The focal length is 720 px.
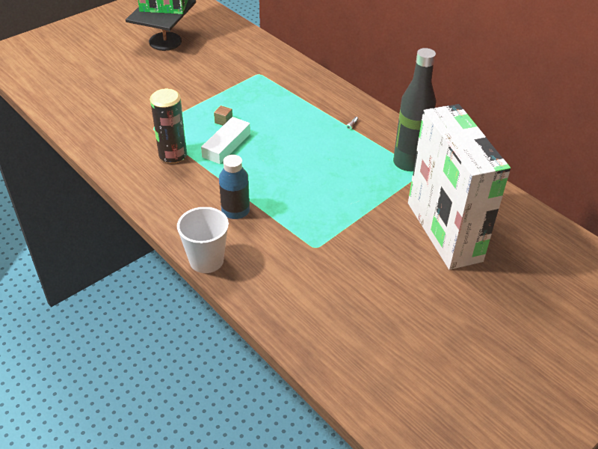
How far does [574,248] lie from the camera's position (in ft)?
3.91

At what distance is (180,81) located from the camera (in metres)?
1.53

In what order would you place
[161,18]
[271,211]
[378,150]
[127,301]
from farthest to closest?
[127,301]
[161,18]
[378,150]
[271,211]

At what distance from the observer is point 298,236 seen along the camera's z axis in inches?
47.28

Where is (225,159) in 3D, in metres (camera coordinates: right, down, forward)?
(-0.121, -0.107, 1.172)

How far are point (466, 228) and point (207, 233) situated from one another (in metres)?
0.41

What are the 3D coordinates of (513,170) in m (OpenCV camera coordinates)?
(0.499, -0.124, 1.662)

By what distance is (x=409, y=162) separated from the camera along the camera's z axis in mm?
1311

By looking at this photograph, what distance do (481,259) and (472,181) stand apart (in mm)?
188

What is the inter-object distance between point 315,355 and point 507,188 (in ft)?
1.67

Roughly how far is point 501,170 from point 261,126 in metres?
0.55

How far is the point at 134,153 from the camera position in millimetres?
1351

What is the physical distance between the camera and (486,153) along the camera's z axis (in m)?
1.05

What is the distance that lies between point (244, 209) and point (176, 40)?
1.963 feet

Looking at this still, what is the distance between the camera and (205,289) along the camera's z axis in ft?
3.66

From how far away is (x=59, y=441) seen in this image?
188.8cm

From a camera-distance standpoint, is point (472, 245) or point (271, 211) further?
point (271, 211)

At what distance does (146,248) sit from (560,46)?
4.763 ft

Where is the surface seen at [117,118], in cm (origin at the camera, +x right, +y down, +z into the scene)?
(-36.1, -21.1, 142.7)

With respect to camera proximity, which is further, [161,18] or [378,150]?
[161,18]

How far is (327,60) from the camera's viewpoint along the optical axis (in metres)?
2.01

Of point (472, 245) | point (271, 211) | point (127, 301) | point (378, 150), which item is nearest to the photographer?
point (472, 245)

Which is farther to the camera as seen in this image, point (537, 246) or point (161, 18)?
point (161, 18)
